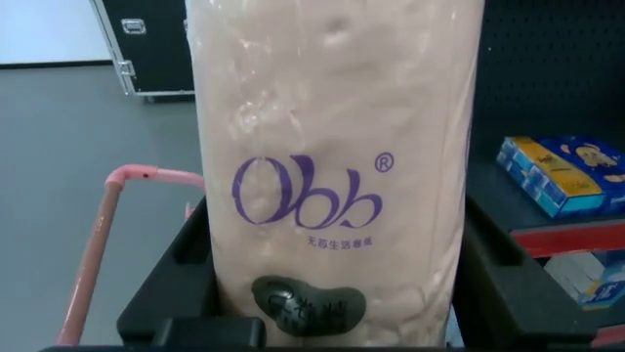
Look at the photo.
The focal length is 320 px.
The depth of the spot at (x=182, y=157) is 206.1 cm.
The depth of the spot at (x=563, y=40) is 56.4 cm.
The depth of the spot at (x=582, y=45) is 57.3 cm.
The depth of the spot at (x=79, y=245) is 154.7 cm.
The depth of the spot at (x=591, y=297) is 73.8 cm.
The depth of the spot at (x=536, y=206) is 49.5 cm.
